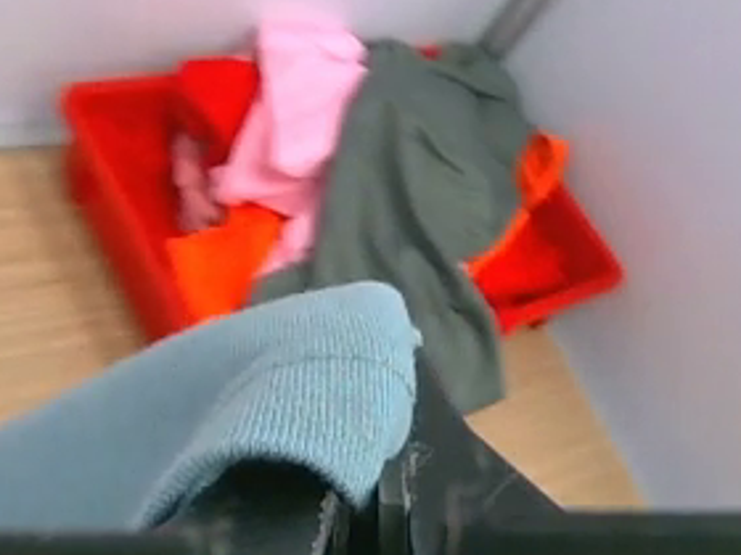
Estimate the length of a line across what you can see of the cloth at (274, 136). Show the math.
Real size ≈ 7.4 cm
Edge pixels: (243, 127), (332, 154)
Size in the image = √((332 − 243)² + (154 − 127)²) = 93 px
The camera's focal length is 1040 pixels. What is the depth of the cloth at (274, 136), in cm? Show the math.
Distance = focal length × real size / size in the image = 1040 × 7.4 / 93 = 82.8 cm
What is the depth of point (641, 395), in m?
0.941
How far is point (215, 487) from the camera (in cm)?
9.2
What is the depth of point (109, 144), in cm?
79.2
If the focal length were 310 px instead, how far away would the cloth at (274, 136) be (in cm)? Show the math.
Distance = focal length × real size / size in the image = 310 × 7.4 / 93 = 24.7 cm
